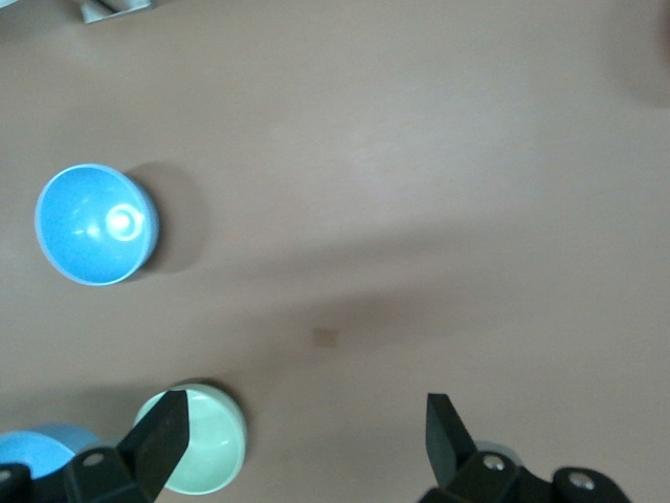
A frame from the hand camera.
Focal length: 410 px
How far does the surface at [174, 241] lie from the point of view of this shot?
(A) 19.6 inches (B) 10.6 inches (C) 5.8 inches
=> (A)
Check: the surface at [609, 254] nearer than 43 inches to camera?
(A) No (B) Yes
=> (B)
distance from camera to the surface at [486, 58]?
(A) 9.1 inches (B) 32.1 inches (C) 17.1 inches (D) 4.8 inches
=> (C)
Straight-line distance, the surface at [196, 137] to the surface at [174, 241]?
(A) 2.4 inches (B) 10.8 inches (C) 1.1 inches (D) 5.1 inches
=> (D)
